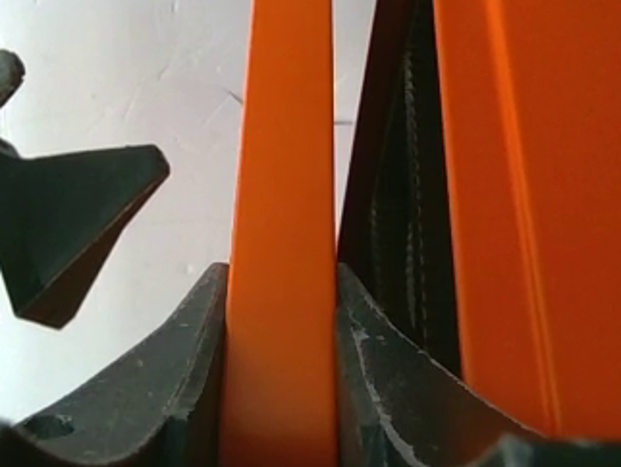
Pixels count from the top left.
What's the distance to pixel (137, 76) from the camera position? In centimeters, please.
48.0 centimeters or so.
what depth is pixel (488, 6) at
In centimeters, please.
14.9 centimeters or so.
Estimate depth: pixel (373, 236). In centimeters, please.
Maybe 36.7 centimeters.
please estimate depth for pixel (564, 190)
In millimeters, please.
Its depth is about 122 millimeters.
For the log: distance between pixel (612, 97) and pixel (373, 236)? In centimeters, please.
I'd say 23.5 centimeters.
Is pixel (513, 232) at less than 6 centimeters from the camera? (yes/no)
No.
